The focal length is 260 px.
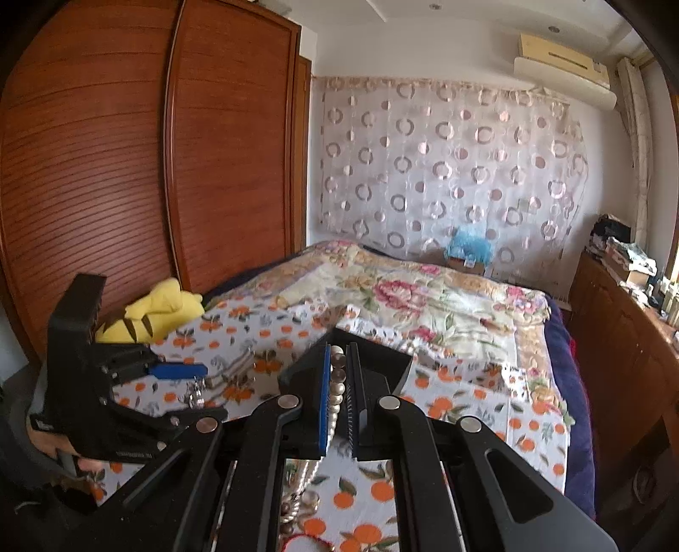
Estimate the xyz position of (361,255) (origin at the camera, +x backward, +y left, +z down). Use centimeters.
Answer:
(-152.6, -13.5, -18.2)

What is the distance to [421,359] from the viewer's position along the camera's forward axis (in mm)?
771

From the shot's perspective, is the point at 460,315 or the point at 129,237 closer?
the point at 129,237

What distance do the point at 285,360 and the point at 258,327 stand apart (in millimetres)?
106

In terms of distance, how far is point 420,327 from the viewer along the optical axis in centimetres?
94.9

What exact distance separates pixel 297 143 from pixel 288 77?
0.986 meters

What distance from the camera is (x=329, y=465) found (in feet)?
0.803

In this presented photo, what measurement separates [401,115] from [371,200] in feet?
2.582

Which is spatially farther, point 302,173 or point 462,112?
point 302,173

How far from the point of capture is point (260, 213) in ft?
4.100

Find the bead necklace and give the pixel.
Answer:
(338, 382)

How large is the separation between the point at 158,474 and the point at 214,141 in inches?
44.76

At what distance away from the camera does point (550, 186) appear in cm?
135.2

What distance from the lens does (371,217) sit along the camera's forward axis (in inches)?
87.04

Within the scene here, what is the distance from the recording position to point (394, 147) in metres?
1.860

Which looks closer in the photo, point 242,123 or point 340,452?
point 340,452

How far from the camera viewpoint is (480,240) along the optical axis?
5.976 ft

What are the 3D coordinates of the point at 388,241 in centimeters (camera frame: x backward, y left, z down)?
(-223.0, -43.6, -38.9)
